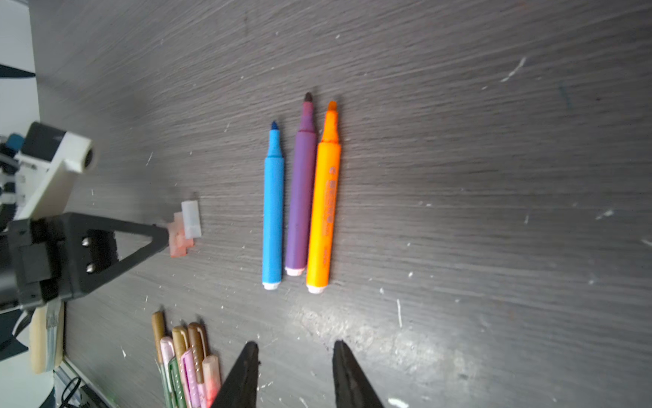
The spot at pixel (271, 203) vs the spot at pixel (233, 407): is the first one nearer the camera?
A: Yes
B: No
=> B
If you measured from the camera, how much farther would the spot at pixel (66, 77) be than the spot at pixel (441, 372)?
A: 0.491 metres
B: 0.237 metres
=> B
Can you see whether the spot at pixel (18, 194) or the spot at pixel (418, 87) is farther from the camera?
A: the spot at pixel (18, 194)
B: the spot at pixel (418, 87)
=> A
